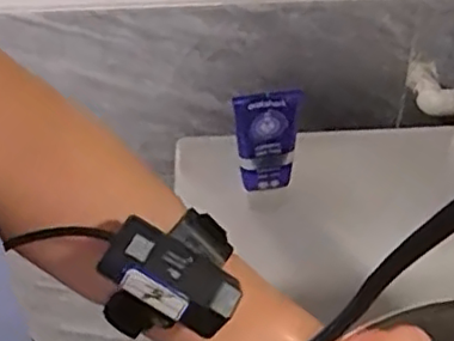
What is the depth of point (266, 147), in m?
0.621
